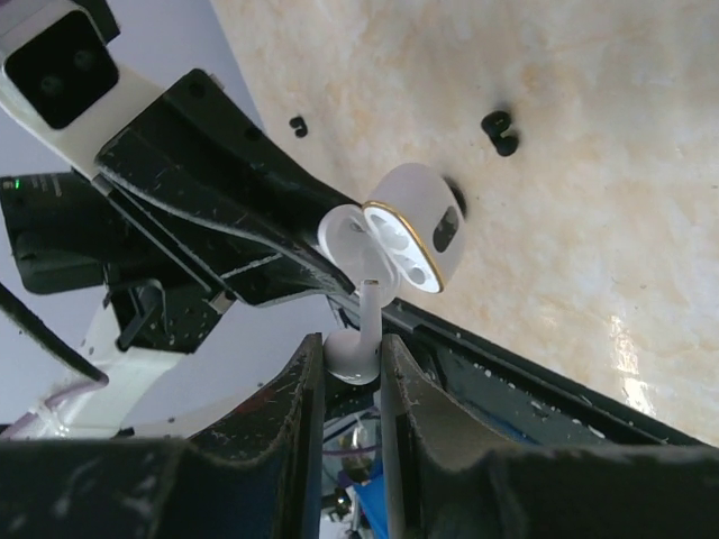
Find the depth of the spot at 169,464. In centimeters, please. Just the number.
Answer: 3.3
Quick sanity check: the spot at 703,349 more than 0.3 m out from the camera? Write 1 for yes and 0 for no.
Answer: 0
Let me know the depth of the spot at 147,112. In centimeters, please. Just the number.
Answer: 22.1
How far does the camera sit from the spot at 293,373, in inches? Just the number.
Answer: 4.1
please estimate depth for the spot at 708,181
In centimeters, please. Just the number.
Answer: 19.2
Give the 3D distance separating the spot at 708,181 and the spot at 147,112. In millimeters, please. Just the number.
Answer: 242
